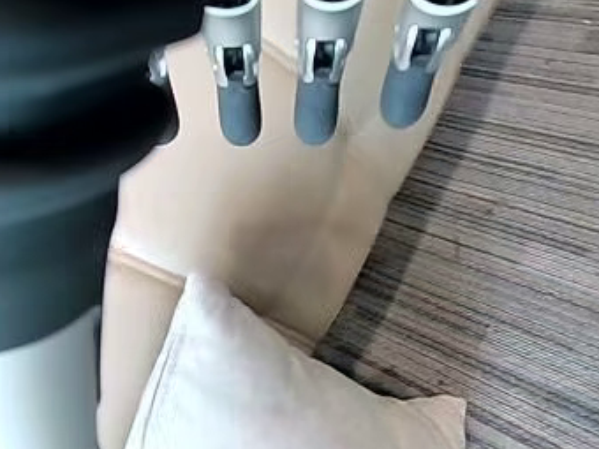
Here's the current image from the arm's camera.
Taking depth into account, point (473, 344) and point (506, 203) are 6.6 inches apart.
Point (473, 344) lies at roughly 25.4 inches from the camera.
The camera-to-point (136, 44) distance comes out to 2.5 inches.
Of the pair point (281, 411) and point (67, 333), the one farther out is point (281, 411).
